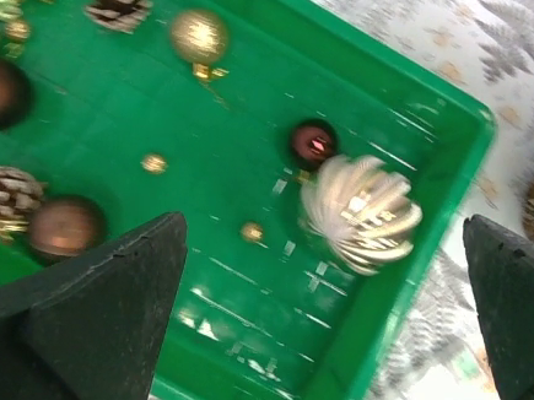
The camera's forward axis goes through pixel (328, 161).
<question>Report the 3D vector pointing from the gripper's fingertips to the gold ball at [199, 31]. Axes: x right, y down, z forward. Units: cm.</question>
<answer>[-8.3, -10.5, 16.5]</answer>
